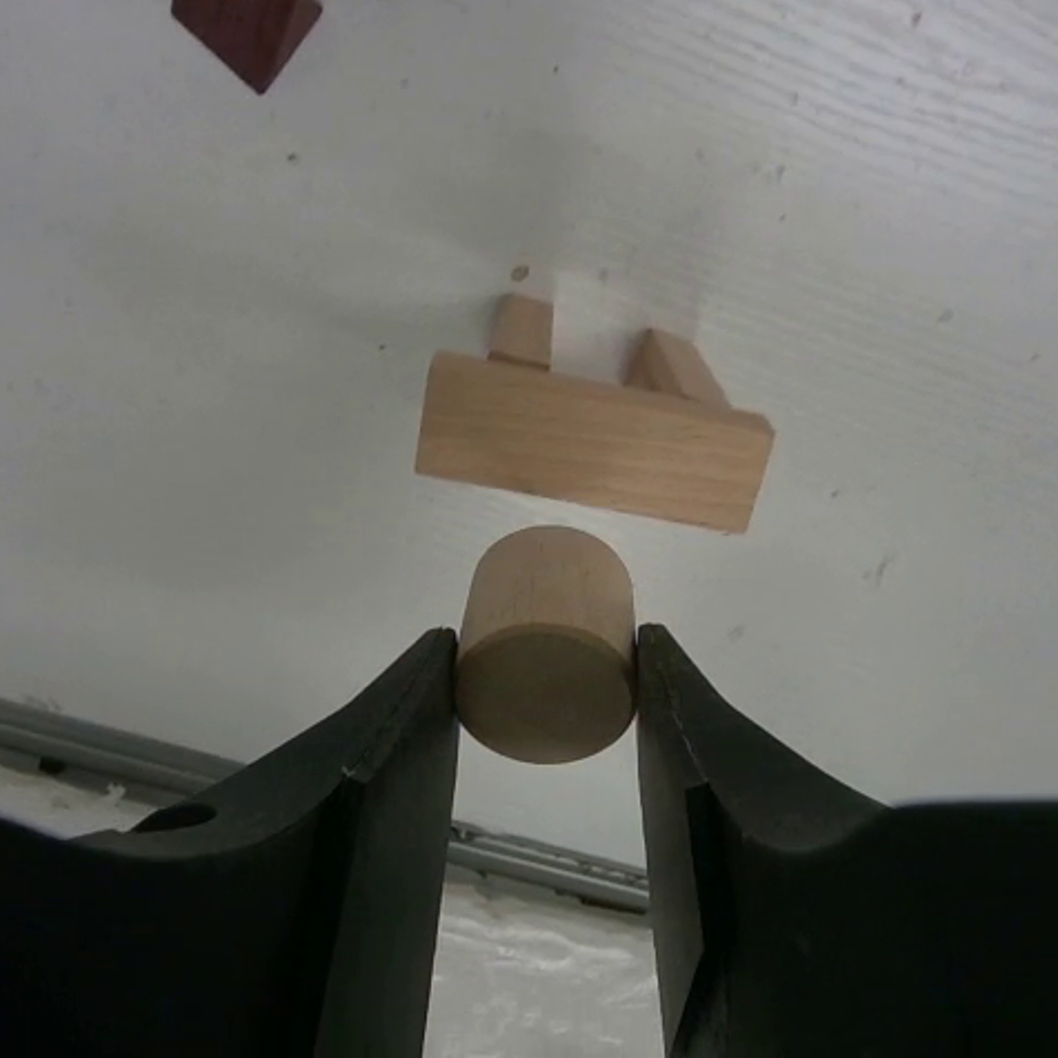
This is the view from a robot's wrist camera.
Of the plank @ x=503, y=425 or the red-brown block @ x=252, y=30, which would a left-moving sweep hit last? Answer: the red-brown block
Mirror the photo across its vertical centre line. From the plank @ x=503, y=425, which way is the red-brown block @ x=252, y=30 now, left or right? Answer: right
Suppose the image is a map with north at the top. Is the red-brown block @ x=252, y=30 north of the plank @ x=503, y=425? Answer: yes
